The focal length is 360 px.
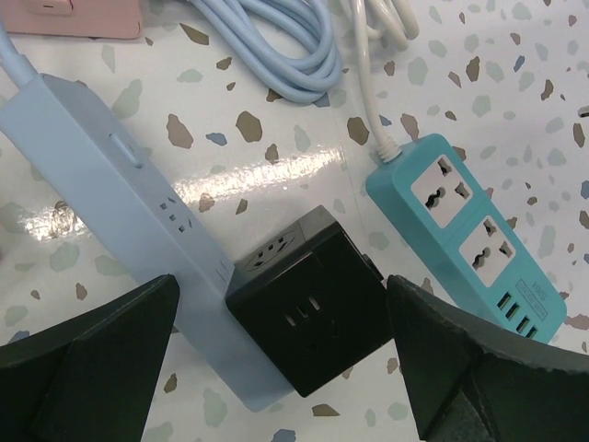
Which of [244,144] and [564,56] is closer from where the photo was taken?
[244,144]

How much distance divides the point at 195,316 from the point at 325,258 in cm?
6.1

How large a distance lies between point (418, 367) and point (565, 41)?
32.6 cm

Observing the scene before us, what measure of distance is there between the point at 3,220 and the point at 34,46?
0.295ft

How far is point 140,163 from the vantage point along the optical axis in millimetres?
158

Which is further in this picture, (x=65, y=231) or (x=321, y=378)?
(x=65, y=231)

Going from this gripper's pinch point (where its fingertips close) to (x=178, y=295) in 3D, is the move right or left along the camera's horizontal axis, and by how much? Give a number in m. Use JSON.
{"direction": "left", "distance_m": 0.042}

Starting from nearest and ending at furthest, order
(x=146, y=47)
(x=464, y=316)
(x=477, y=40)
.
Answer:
1. (x=464, y=316)
2. (x=146, y=47)
3. (x=477, y=40)

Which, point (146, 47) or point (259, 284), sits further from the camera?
point (146, 47)

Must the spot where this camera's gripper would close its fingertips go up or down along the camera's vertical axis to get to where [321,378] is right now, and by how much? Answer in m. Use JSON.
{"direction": "down", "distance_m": 0.044}

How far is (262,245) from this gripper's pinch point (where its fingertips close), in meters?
0.063

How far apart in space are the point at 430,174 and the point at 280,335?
0.430 ft

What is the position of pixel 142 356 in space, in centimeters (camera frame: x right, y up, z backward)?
(-5.1, -4.2, -11.4)

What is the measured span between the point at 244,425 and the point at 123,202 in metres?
0.144

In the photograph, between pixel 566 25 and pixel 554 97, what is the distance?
0.211 feet

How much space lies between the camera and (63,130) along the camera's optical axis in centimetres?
13.2

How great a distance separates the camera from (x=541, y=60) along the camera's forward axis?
0.287 meters

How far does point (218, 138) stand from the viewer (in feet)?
0.680

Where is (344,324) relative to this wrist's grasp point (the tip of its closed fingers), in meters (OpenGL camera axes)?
(0.027, -0.018, -0.004)

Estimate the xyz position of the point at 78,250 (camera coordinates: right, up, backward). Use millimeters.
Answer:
(-114, -13, -183)

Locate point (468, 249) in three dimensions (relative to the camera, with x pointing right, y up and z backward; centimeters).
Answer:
(10.4, -1.5, -22.0)

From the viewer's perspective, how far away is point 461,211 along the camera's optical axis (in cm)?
21.9

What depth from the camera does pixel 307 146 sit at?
0.733 feet

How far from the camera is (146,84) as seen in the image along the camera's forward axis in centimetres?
19.7

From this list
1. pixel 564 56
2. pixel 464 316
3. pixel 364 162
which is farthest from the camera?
pixel 564 56

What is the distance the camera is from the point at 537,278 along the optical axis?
9.20 inches

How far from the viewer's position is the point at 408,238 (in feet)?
0.775
